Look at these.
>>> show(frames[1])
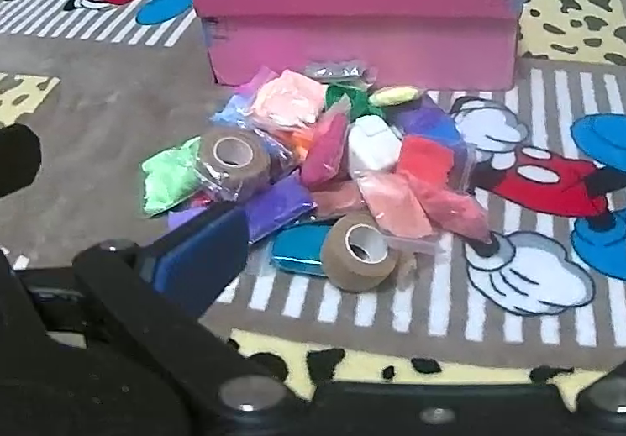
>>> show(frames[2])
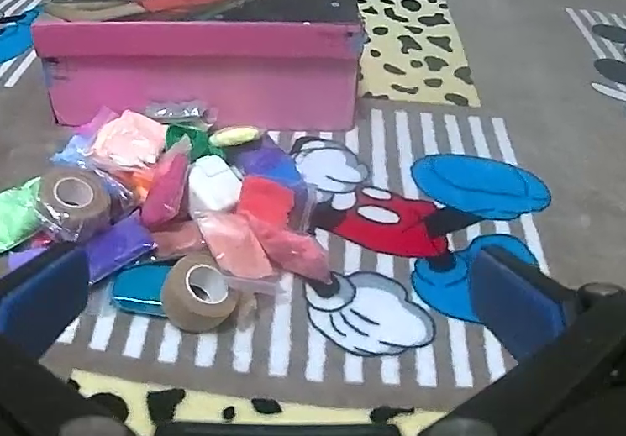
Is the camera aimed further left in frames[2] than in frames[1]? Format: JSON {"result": "no"}
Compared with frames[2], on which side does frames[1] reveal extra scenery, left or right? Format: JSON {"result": "left"}
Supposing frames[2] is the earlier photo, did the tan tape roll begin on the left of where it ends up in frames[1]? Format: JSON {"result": "yes"}
